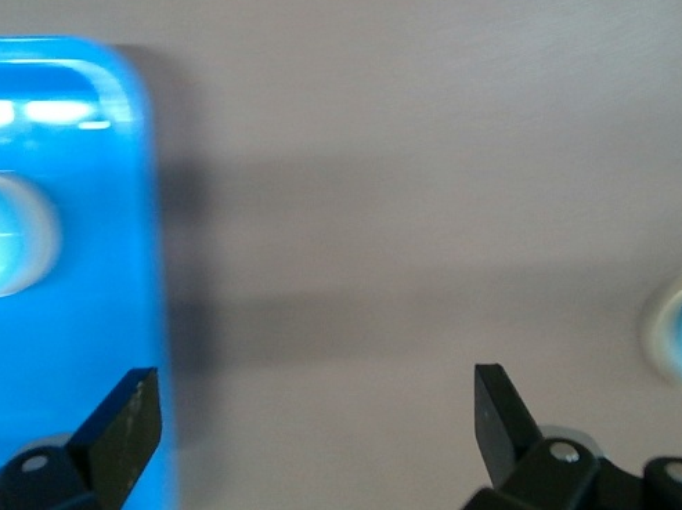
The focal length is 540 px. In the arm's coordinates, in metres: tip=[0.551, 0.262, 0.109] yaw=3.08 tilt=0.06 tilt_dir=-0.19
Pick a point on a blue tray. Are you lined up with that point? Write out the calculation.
Blue tray: at (46, 112)
Where the gripper would land: (341, 272)
Error right in the picture ≈ -0.149 m
Error up in the picture ≈ 0.083 m
Picture right, in the arm's axes = (cos(yaw), sin(yaw)) = (cos(3.08), sin(3.08)) = (-0.998, 0.062)
Picture up, in the arm's axes = (-sin(yaw), cos(yaw)) = (-0.062, -0.998)
Move = error right × picture right + error up × picture up = -0.149 × (-0.998, 0.062) + 0.083 × (-0.062, -0.998) = (0.144, -0.092) m
New position = tip + move = (0.551, 0.262) + (0.144, -0.092) = (0.695, 0.170) m
Length of the move = √(0.144² + (-0.092)²) = 0.171 m
Lined up (within 0.02 m)? 0.171 ≥ 0.02, so no
